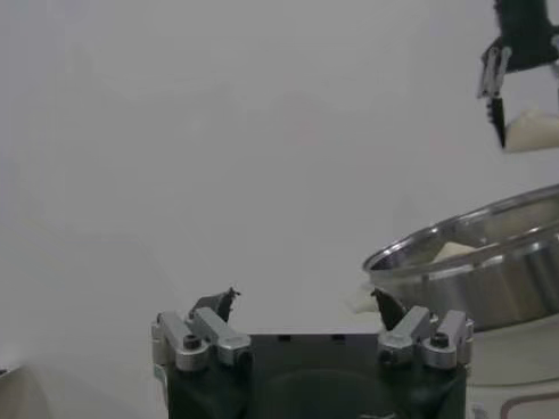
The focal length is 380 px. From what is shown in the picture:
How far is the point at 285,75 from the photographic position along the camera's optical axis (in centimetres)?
74.9

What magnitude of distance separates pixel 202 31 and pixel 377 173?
0.446 m

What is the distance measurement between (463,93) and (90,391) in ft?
3.092

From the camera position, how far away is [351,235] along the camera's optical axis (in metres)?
0.743

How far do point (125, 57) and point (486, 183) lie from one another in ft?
2.494

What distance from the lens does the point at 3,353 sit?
69.9 cm

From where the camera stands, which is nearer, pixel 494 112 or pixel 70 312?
pixel 494 112

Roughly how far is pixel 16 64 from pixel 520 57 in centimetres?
82.2

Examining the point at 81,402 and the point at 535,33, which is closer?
the point at 535,33

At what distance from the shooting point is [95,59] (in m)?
0.716

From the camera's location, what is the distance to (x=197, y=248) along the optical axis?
0.726m

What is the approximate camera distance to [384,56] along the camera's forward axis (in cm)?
76.2

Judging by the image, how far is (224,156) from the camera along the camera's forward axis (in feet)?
2.414

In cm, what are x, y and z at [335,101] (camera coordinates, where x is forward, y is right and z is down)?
(75.4, 11.3, -21.6)

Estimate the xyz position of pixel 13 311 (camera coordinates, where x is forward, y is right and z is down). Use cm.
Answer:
(70.1, -49.9, 19.1)

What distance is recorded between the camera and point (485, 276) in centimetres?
31.8

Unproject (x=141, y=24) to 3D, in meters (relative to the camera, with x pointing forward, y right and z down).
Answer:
(0.724, -0.266, -0.357)

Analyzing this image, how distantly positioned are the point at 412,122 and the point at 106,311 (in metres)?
0.707

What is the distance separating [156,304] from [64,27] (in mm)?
552

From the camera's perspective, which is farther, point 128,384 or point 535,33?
point 128,384

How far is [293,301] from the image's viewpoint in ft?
2.402
